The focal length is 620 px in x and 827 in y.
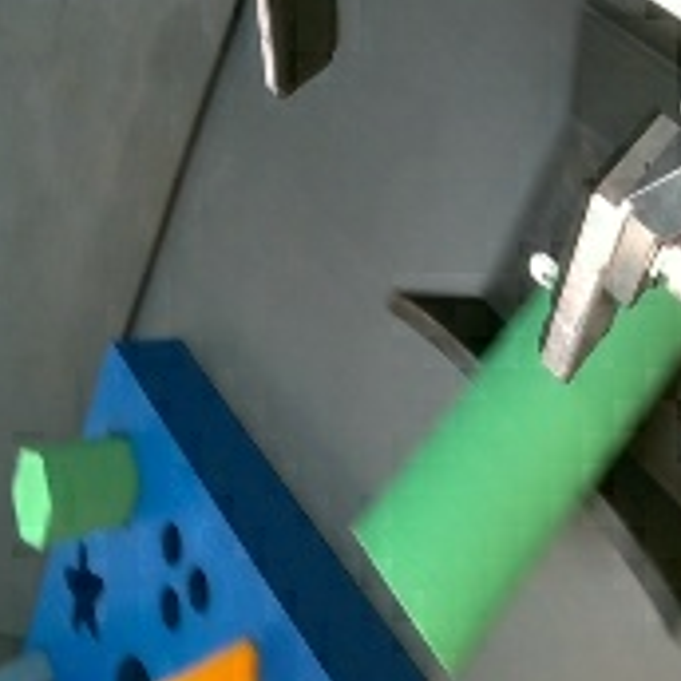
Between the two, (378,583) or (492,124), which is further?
(378,583)

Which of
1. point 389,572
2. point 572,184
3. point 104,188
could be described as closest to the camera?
point 389,572

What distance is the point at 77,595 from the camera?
0.41 m

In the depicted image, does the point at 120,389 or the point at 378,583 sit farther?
the point at 120,389

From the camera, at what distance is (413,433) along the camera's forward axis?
1.006ft

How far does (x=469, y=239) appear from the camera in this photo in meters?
0.28

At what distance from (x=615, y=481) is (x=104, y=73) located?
0.33 metres

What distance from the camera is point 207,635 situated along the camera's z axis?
1.078 ft

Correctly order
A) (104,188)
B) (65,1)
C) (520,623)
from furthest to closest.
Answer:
(104,188) > (65,1) > (520,623)

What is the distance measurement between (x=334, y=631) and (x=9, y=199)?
0.29 metres

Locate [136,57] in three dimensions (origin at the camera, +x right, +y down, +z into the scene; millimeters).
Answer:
(-123, -129, 379)

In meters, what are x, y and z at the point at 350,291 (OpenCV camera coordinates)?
(0.006, -0.020, 0.329)

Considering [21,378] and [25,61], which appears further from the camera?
[21,378]

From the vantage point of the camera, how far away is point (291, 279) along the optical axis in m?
0.36

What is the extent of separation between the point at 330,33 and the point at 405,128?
0.545ft

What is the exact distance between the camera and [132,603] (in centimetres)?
37.0

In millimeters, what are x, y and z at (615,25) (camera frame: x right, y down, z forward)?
(96, -83, 207)

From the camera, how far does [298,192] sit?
1.151 ft

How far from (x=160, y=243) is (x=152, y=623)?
18.4 cm

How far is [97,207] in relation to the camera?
0.41m

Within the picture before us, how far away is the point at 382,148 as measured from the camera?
0.32 m

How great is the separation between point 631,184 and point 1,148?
397 mm

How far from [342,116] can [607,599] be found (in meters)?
0.22
